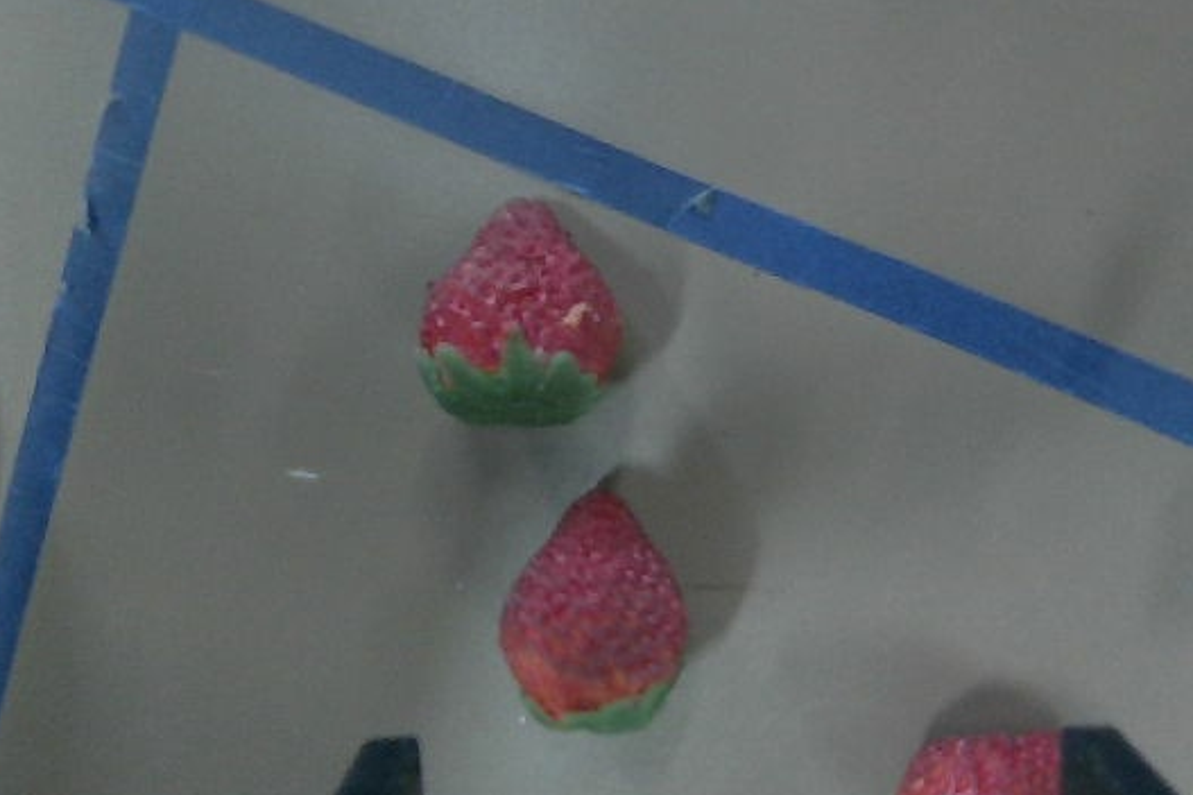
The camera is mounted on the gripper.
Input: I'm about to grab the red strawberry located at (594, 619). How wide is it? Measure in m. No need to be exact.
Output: Looks like 0.03 metres.
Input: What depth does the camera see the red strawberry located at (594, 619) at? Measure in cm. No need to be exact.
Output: 17 centimetres.
